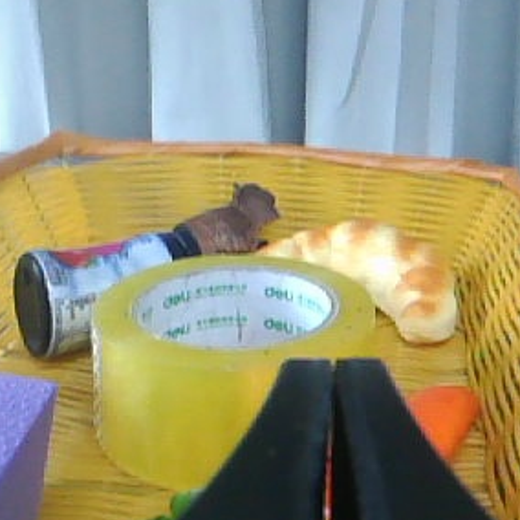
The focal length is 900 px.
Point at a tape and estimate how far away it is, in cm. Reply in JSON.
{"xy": [160, 357], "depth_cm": 31.1}
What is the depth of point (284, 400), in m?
0.10
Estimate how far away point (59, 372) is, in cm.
39.6
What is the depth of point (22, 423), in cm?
23.9
